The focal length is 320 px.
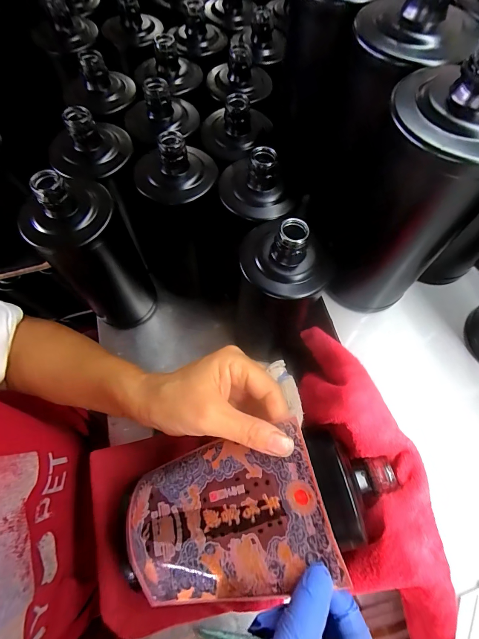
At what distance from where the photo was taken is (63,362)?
0.918 feet

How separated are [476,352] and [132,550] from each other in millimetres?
333

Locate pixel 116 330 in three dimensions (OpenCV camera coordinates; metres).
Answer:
(-0.159, 0.015, 0.413)

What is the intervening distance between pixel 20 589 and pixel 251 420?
22.1 cm

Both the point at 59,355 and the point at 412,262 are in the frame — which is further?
the point at 59,355

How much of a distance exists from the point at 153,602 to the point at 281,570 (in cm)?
9.8

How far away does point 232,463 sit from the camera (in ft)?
0.73

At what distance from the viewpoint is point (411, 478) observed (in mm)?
227

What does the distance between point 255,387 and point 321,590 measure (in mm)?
119

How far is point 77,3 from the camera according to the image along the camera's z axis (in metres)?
0.41

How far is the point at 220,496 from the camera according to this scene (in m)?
0.22

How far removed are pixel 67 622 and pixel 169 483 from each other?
0.25 metres

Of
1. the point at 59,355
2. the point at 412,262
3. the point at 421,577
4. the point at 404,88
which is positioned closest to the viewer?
the point at 404,88

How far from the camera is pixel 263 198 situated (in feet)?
0.94

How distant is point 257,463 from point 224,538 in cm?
5.0

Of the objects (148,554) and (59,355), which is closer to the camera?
(148,554)

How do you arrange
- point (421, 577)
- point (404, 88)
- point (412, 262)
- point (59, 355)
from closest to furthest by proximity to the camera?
1. point (404, 88)
2. point (421, 577)
3. point (412, 262)
4. point (59, 355)

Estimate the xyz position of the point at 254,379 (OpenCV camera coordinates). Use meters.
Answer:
(0.010, 0.042, 0.225)

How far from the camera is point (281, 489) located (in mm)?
210

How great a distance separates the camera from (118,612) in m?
0.26

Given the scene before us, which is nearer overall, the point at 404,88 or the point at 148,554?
the point at 404,88

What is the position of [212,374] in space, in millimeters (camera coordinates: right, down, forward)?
(-19, 39, 225)

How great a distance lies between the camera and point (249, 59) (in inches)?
13.44
